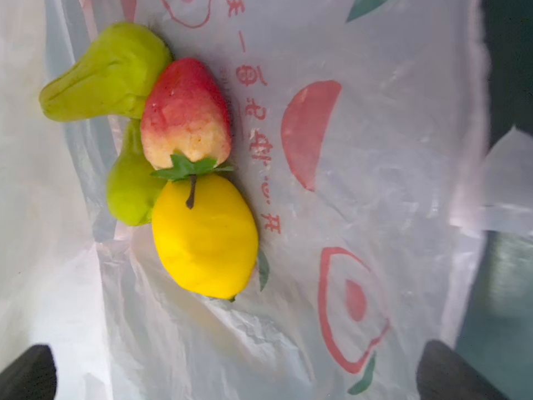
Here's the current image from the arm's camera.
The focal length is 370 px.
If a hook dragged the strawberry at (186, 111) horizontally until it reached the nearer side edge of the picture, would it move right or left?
Left
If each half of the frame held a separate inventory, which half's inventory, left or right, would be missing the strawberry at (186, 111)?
Right
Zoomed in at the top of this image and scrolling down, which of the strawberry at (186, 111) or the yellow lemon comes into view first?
The strawberry
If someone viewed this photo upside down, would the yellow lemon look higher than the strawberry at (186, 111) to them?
Yes
